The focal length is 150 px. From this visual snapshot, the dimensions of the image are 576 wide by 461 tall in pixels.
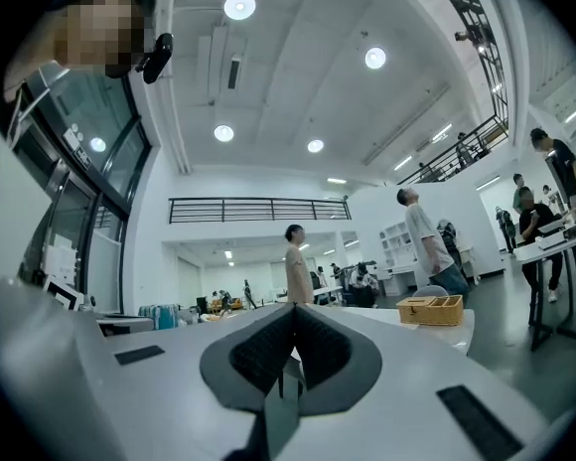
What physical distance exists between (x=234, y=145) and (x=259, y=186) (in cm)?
200.0

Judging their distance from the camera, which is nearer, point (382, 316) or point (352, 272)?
point (382, 316)

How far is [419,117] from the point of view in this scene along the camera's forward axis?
13.034ft

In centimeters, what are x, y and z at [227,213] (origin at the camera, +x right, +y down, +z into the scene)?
(-182.9, -52.7, 440.7)

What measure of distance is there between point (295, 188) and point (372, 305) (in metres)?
4.639

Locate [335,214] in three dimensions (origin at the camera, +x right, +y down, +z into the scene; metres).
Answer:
(1.820, -0.639, 5.597)

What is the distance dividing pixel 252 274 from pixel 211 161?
601.1cm

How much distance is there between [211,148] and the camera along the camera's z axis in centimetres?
499.0

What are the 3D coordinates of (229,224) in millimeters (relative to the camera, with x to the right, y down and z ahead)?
(-1647, -183, 4126)

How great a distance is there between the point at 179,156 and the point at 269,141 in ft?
10.914

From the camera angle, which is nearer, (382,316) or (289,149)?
(382,316)

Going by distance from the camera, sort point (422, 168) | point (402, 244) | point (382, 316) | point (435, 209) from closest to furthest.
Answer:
point (382, 316) → point (435, 209) → point (402, 244) → point (422, 168)

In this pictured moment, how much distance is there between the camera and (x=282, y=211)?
4.982 meters

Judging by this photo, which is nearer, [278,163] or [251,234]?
[251,234]

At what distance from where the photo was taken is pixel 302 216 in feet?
16.859

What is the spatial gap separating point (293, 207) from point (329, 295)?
3.142m

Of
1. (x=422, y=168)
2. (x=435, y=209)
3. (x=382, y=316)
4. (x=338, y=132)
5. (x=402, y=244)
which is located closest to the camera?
(x=382, y=316)

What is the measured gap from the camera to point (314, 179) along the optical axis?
6181 mm

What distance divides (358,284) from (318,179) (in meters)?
4.746

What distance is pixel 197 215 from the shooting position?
162.33 inches

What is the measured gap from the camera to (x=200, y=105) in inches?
134.01

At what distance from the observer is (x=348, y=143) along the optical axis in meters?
5.818

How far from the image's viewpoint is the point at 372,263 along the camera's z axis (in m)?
4.247
